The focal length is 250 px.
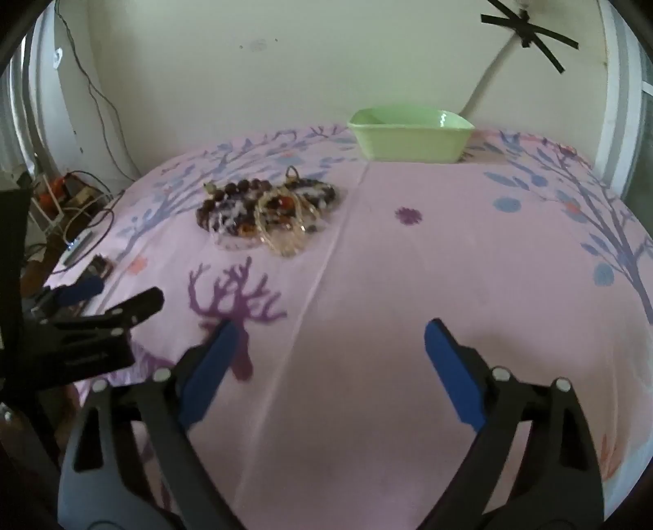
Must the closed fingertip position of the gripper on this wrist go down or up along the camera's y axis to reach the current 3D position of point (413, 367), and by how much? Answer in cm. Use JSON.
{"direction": "down", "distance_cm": 2.4}

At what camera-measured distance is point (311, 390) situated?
125 mm

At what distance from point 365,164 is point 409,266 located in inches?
7.49

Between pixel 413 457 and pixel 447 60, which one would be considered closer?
pixel 413 457

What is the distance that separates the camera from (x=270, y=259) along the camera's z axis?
205mm

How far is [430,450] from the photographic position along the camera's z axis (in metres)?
0.09

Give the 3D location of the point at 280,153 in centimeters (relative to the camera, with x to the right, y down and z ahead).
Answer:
(-8.6, -18.2, 40.5)

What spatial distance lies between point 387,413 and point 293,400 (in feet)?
0.17

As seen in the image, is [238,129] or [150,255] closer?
[150,255]

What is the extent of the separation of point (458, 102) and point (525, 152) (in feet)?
0.51

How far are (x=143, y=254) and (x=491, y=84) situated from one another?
614 millimetres

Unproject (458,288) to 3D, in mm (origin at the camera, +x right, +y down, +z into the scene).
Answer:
(87, 21, 155)

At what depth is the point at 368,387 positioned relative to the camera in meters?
0.12

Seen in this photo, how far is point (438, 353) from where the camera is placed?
9.6 cm

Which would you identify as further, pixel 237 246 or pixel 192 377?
pixel 237 246

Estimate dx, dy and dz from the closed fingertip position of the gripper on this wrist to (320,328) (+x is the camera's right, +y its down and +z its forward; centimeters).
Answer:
(-0.7, 0.7, 2.3)

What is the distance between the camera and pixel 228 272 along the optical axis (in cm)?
20.1

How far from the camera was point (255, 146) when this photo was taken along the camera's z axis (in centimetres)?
47.7

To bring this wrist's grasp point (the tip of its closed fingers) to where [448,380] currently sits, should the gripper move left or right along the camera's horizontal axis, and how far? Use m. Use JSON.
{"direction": "right", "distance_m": 0.046}

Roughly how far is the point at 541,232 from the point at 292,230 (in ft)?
0.79

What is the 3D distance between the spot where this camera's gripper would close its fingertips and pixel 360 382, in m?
0.04

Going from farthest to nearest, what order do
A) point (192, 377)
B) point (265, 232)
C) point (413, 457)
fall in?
point (265, 232) > point (413, 457) > point (192, 377)

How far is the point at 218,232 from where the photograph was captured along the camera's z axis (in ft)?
0.81

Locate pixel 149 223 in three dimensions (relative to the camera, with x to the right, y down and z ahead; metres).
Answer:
(-0.271, -0.051, 0.303)

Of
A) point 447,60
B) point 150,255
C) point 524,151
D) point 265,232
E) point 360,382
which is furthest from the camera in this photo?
point 524,151

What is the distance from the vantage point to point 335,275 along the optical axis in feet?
0.59

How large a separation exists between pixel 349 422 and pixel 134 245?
1.102ft
